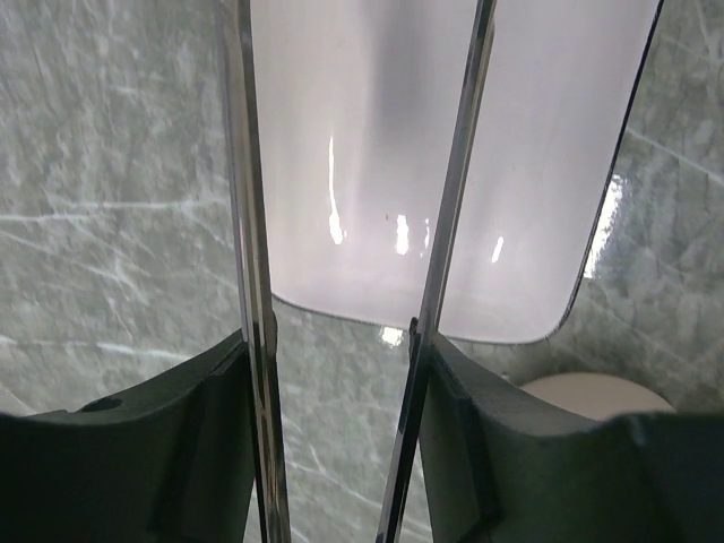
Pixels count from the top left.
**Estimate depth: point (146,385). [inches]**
3.5 inches

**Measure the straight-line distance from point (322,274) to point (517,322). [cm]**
9.7 centimetres

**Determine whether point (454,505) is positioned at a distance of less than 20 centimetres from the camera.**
yes

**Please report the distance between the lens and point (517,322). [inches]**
8.2 inches

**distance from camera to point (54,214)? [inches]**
11.2 inches

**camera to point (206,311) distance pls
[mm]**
287 millimetres

